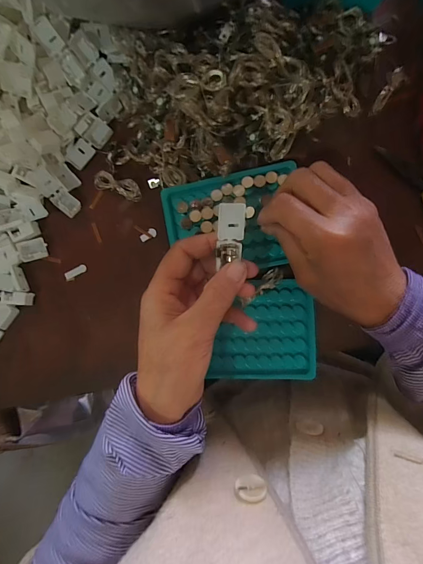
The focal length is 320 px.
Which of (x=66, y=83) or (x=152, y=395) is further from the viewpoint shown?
(x=66, y=83)

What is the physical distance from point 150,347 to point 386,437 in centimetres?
19.2

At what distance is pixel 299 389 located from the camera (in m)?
0.344

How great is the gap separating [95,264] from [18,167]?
11.9 cm

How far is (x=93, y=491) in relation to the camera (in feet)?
0.802

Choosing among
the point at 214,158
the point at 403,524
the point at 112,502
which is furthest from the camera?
the point at 214,158

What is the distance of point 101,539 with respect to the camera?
24.2 centimetres

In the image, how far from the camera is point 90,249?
1.111ft

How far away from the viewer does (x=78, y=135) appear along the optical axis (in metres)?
0.336

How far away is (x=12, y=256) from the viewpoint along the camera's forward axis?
1.062ft

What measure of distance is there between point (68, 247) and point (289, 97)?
0.261 m

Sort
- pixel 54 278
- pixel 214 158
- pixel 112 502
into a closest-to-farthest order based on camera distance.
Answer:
pixel 112 502 < pixel 214 158 < pixel 54 278

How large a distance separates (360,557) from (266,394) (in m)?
0.169

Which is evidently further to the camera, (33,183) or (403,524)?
(33,183)

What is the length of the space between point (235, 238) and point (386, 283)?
11.7 cm

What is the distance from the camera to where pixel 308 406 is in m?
0.327

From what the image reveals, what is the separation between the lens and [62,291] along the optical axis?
1.101ft

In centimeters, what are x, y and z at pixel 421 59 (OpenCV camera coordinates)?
(20.9, -22.2, 32.2)

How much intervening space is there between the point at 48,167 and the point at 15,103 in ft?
0.213

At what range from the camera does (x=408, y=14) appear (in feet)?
1.069

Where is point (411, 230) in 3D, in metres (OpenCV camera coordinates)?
(0.197, -0.051, 0.319)

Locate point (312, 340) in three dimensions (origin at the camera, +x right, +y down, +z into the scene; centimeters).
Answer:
(9.6, 5.5, 30.8)

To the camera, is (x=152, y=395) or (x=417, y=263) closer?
(x=152, y=395)
